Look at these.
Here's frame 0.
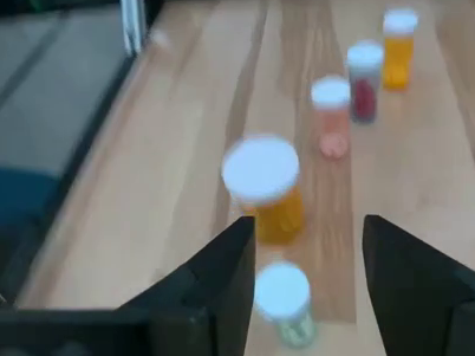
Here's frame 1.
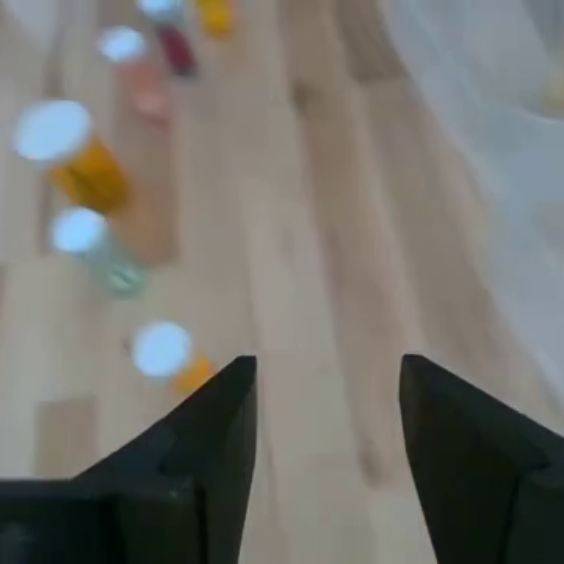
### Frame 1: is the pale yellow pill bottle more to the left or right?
left

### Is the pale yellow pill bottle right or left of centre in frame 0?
right

